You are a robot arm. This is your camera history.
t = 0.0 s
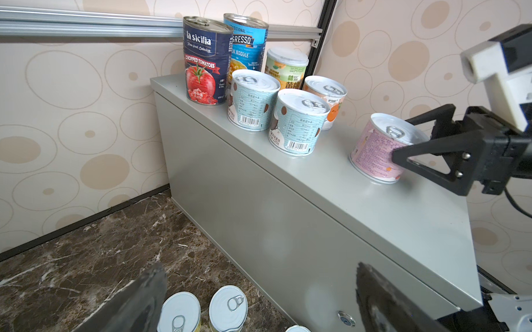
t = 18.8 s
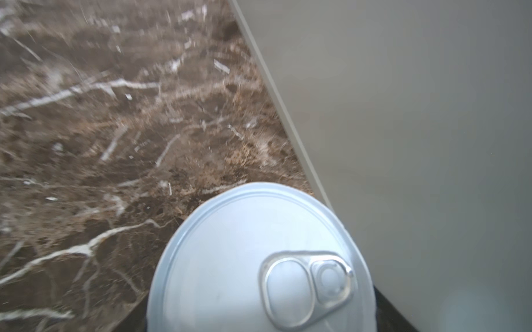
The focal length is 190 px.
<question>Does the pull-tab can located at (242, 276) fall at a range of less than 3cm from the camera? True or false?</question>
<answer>False</answer>
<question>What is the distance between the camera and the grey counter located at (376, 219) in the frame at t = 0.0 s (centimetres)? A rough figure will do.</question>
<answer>22</answer>
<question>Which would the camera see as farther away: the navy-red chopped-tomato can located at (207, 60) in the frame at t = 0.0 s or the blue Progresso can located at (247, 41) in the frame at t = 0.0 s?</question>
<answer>blue Progresso can</answer>
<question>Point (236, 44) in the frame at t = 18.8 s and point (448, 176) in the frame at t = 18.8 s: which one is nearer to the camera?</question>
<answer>point (448, 176) in the frame at t = 18.8 s</answer>
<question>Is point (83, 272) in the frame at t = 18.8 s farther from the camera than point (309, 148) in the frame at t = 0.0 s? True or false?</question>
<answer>False</answer>
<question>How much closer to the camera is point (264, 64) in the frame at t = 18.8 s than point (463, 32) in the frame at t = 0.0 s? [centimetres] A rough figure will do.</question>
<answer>24</answer>
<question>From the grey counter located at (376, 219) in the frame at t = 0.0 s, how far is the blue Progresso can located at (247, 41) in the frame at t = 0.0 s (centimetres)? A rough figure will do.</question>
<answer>33</answer>
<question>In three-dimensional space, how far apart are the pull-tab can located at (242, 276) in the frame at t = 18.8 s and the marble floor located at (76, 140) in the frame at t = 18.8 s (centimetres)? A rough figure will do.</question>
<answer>24</answer>
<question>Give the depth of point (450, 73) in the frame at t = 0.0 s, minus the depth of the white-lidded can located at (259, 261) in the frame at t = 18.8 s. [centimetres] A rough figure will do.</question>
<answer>48</answer>
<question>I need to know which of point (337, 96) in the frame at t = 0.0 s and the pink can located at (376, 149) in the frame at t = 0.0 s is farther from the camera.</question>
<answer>point (337, 96) in the frame at t = 0.0 s</answer>
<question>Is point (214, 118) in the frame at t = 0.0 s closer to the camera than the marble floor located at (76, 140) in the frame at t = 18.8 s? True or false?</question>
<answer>False</answer>
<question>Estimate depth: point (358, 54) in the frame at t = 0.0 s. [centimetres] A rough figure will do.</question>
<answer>70</answer>
